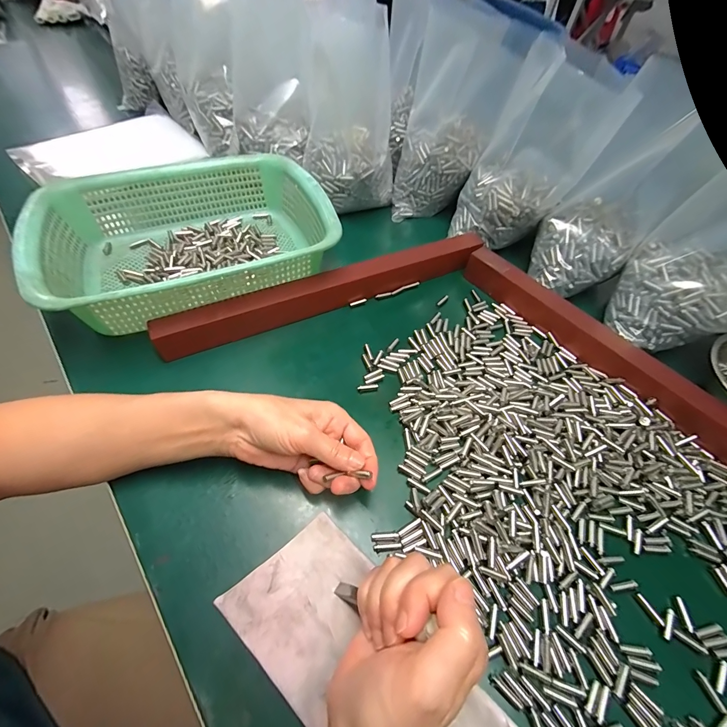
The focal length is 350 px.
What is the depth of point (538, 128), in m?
0.380
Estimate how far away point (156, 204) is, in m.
0.367
